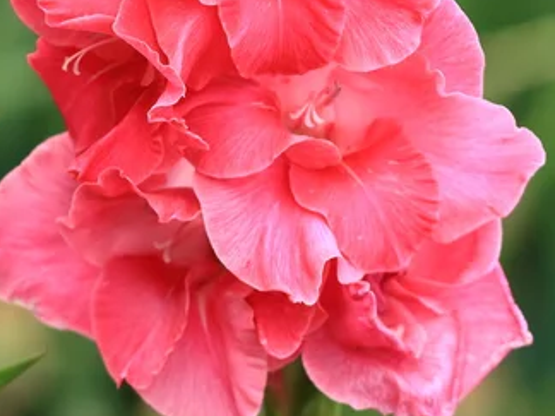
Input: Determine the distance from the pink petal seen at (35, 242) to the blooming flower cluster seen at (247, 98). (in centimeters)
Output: 9.1
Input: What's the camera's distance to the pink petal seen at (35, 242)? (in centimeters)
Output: 65.4
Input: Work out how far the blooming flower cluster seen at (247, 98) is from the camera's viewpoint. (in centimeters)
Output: 59.9
